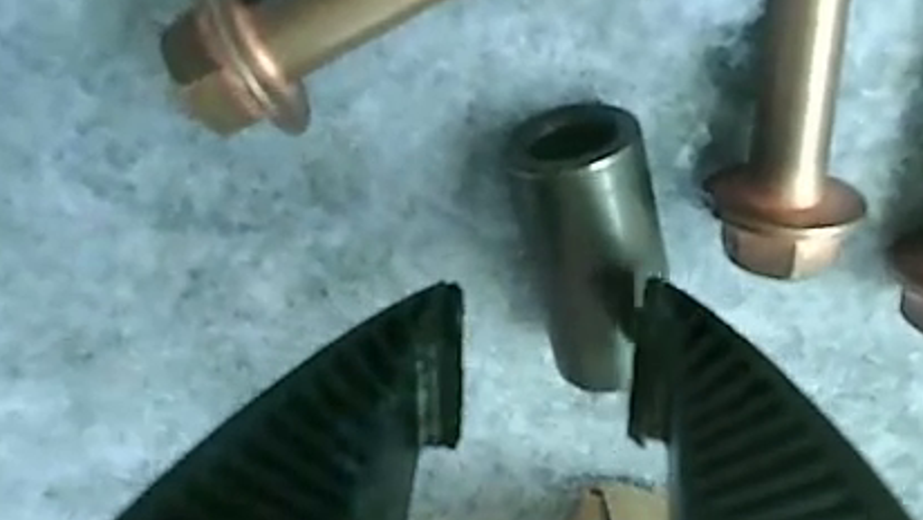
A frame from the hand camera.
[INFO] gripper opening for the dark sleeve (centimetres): 1.7
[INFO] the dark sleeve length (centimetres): 3.8
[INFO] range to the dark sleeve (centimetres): 12.1
